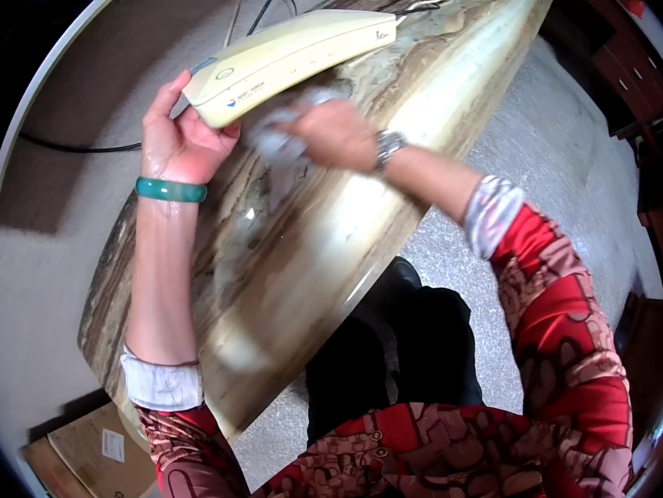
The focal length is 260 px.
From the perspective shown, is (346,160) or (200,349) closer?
(346,160)

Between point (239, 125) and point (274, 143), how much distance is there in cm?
9.6

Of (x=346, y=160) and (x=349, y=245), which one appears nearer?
(x=346, y=160)

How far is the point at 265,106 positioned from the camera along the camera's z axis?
0.282 meters

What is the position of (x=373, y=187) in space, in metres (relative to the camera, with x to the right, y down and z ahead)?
(0.051, -0.076, 0.307)

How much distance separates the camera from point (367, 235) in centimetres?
30.5

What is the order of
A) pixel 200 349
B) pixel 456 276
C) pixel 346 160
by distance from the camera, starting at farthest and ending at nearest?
pixel 456 276 → pixel 200 349 → pixel 346 160

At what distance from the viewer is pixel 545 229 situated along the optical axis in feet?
0.536

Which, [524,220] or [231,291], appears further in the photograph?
[231,291]

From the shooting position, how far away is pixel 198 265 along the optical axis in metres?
0.313

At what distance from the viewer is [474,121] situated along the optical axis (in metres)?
0.305

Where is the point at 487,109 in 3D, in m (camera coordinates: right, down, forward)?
(0.244, -0.220, 0.303)

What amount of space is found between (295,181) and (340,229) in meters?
0.081

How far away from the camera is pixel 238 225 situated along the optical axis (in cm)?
31.5

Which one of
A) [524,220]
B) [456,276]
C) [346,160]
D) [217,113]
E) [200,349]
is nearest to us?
[217,113]

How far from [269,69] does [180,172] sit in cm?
9.9

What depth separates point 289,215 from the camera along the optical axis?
0.312 meters

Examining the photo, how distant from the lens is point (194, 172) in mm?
171

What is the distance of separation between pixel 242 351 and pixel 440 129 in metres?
0.402

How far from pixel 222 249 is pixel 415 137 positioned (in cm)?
29.6

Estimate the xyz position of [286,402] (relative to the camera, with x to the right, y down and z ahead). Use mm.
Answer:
(-149, 501, 720)

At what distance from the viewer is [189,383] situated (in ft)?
0.601

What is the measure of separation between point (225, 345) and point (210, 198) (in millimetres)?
199
